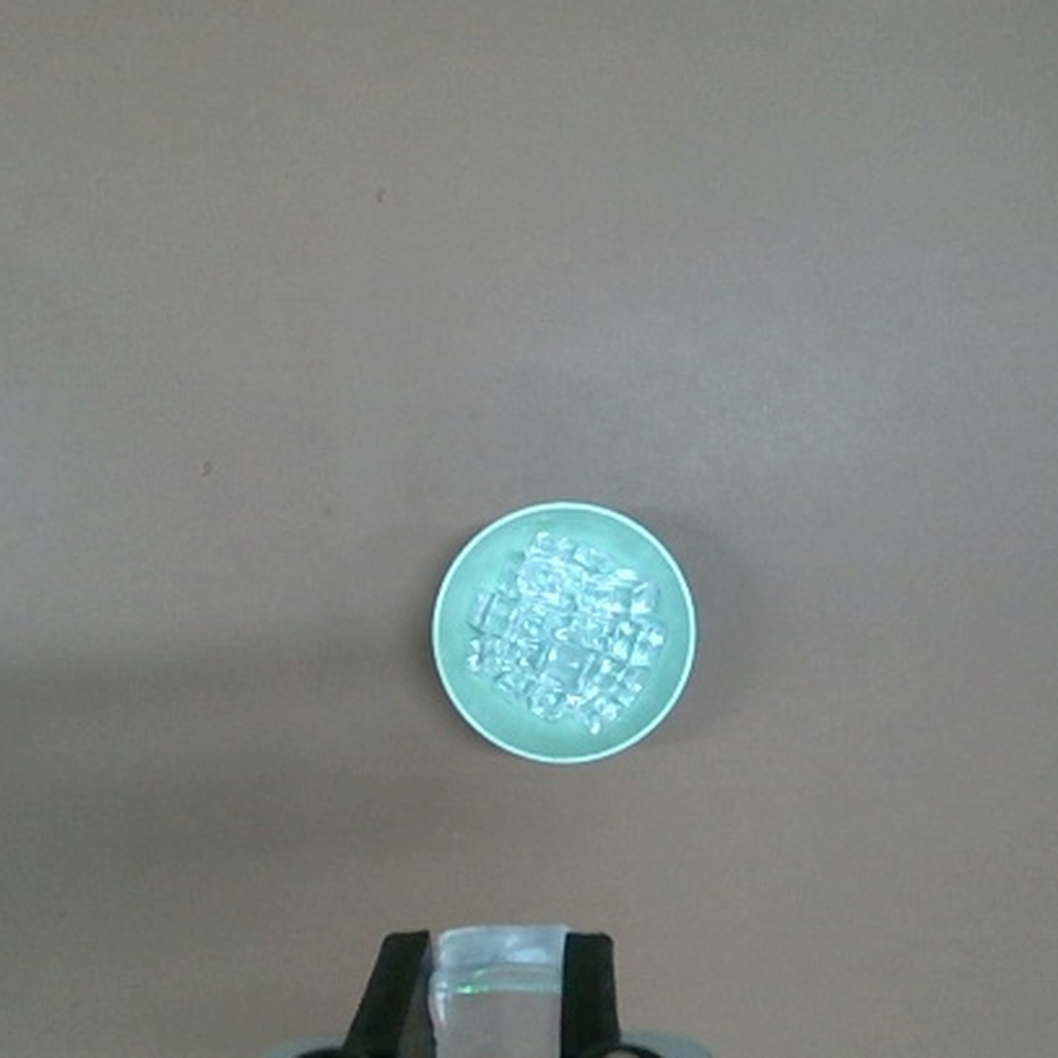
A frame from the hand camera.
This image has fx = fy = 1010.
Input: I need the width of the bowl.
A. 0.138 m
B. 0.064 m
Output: A
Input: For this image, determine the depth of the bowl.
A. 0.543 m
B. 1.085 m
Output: A
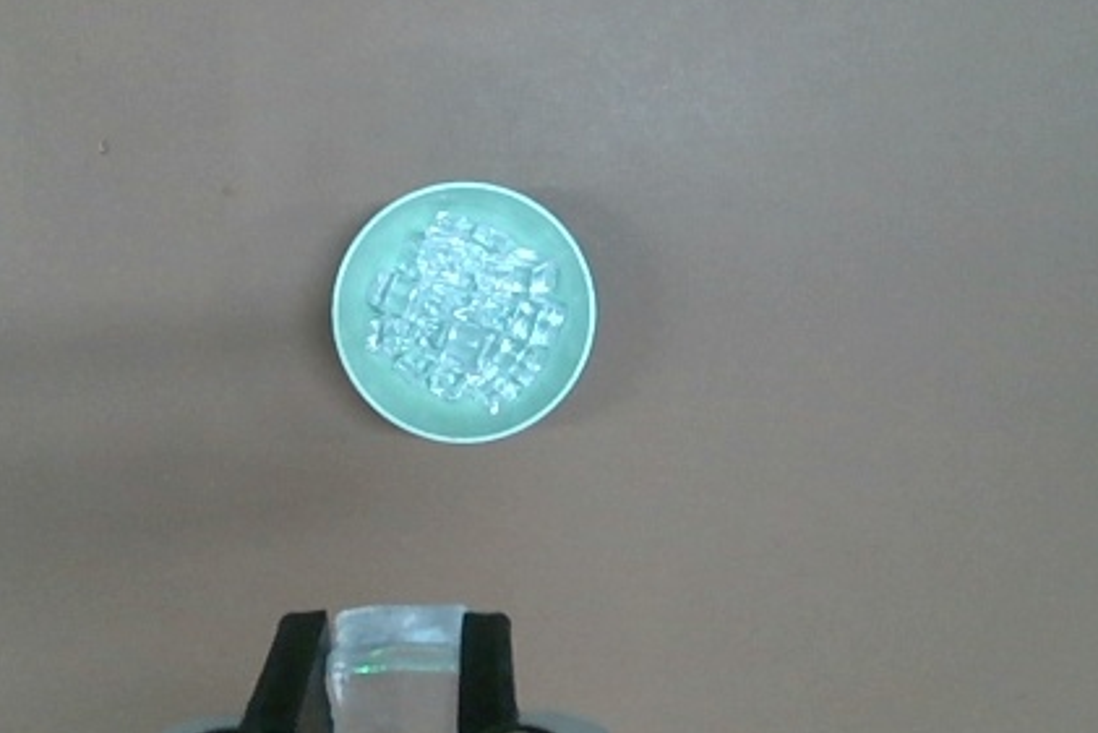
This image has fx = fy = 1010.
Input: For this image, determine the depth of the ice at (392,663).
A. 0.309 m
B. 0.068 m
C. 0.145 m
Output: C
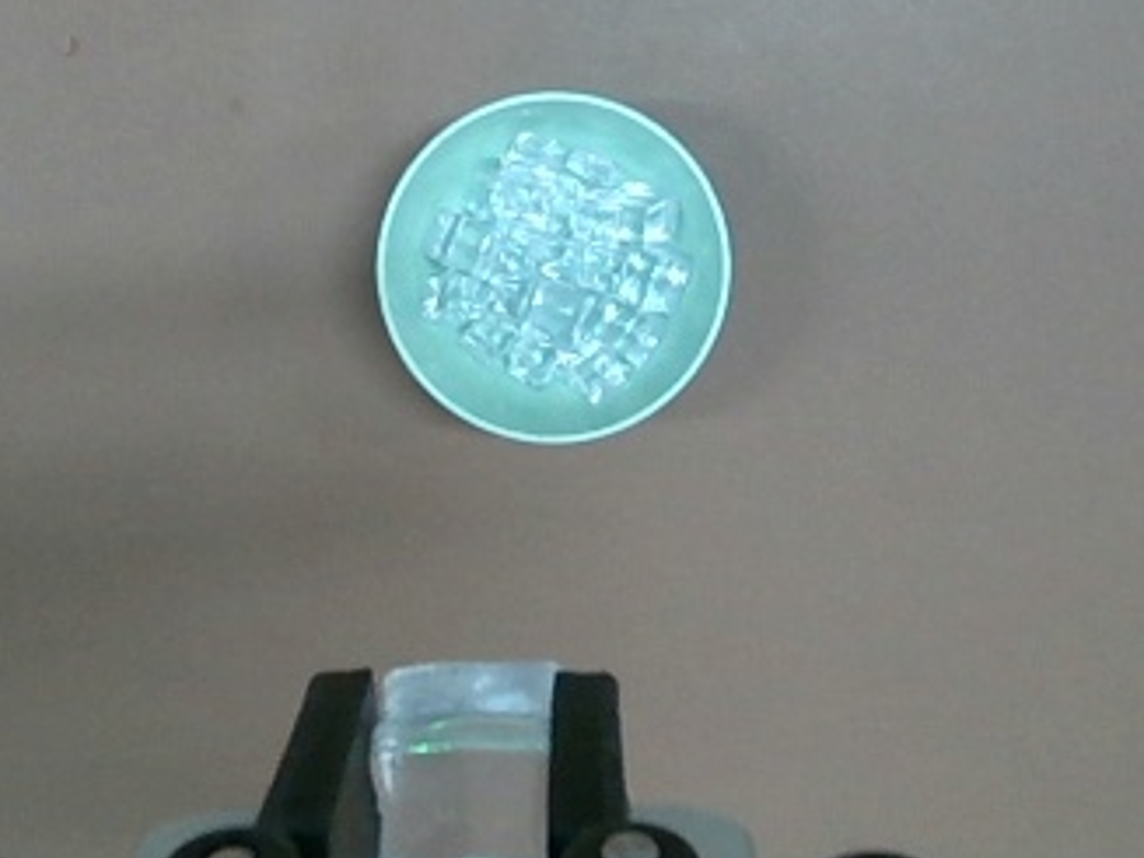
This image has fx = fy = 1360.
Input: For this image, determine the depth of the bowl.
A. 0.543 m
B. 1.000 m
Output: A
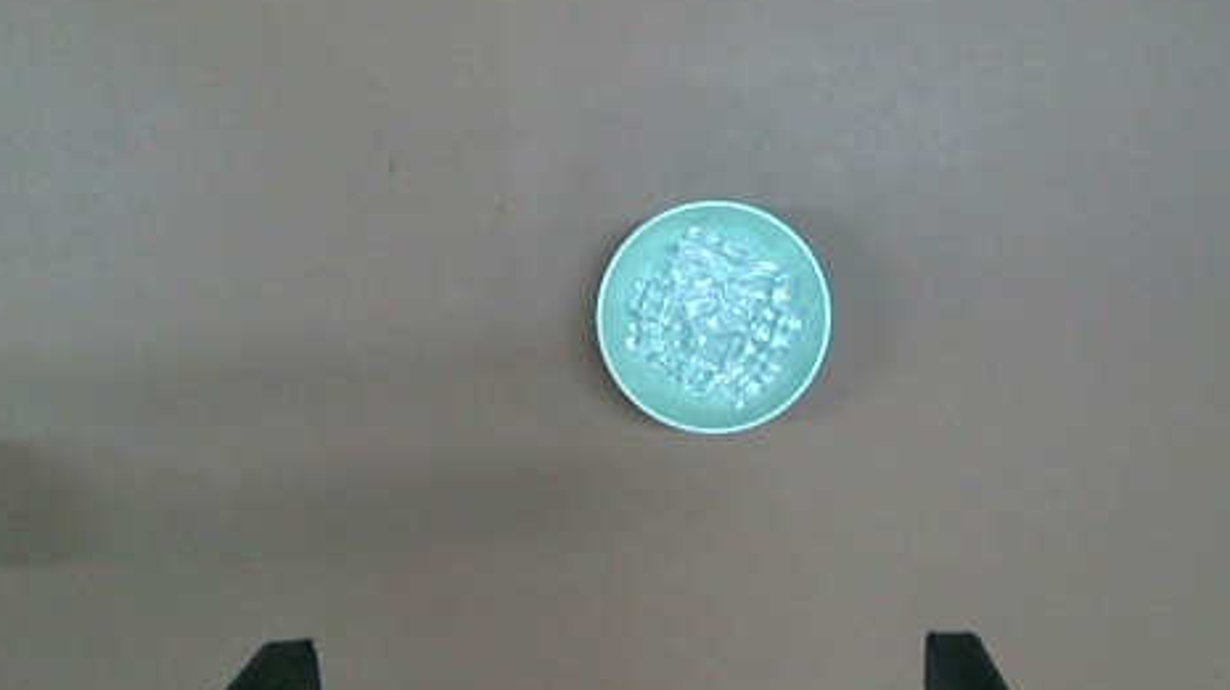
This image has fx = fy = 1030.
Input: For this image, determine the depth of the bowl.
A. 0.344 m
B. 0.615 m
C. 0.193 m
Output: B
